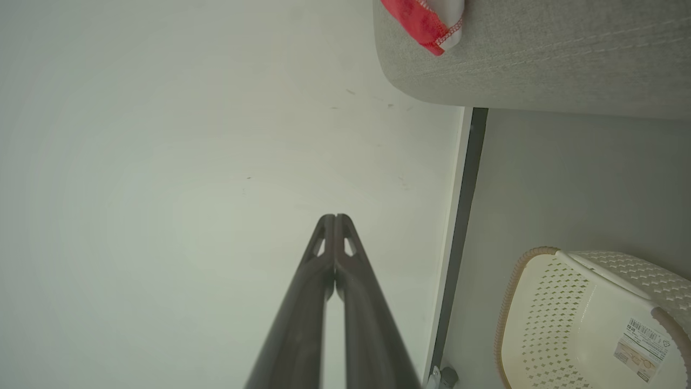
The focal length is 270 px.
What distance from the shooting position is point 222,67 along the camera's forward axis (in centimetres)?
54.0

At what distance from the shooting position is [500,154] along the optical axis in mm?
633

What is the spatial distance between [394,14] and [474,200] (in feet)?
2.10

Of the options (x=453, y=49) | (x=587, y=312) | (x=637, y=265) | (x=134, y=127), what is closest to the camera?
(x=453, y=49)

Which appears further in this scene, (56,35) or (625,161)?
(56,35)

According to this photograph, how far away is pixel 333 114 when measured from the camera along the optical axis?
610 mm

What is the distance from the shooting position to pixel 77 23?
469mm

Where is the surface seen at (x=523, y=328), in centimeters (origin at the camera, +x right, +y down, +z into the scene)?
(32.3, 22.3, 47.9)

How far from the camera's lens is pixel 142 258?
67.3 cm

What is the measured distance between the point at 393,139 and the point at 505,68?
1.481 ft

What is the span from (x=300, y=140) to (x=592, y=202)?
572mm

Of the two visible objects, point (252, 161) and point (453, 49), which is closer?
point (453, 49)

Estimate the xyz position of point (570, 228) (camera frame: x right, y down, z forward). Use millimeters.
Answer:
(413, 41, 485)

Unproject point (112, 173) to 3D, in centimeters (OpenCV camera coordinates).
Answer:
(-52.5, -7.2, 58.3)

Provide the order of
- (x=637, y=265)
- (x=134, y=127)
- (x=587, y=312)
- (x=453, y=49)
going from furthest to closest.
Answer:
(x=134, y=127)
(x=587, y=312)
(x=637, y=265)
(x=453, y=49)

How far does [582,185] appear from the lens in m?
0.46

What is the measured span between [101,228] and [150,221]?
0.382ft

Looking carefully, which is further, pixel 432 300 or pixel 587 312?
pixel 432 300

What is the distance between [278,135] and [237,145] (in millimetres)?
95

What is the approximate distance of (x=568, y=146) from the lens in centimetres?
47.2

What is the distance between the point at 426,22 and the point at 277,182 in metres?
0.52

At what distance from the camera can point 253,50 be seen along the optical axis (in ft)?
1.76

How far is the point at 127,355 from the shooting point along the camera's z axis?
792 millimetres
